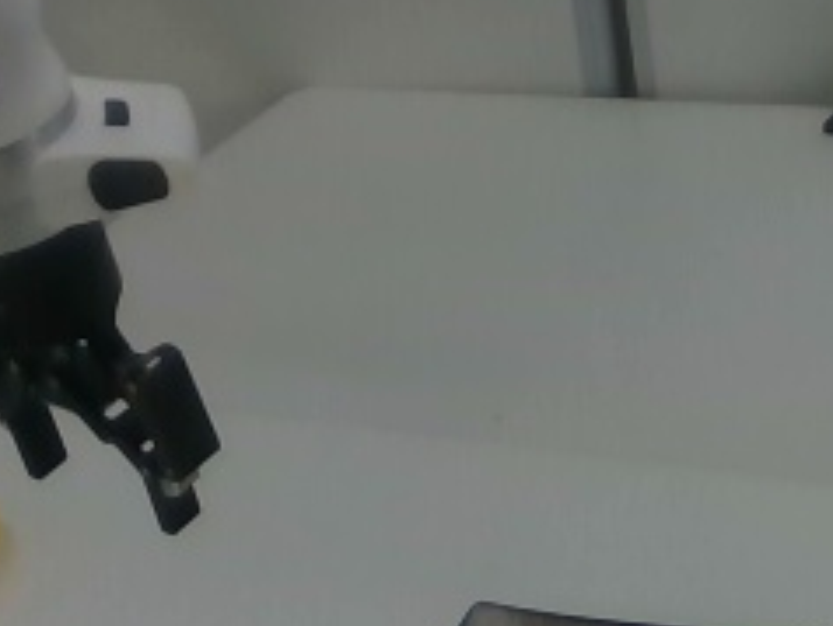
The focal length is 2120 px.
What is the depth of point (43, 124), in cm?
87.5
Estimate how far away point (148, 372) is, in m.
0.937
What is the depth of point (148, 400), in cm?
93.9
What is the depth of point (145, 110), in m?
0.910
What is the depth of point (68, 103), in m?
0.891
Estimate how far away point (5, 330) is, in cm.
92.7
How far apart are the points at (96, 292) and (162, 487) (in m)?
0.103
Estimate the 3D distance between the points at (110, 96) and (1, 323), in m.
0.109
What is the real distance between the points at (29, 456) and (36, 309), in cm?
14.2
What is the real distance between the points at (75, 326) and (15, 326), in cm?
2.6
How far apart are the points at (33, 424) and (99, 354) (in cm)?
10.7
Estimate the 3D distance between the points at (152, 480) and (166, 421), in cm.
4.6
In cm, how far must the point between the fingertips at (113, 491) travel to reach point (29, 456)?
4.6
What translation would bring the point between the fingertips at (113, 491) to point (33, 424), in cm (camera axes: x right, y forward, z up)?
-4.0, 0.1, 3.3
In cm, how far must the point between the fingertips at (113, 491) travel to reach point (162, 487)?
5.8
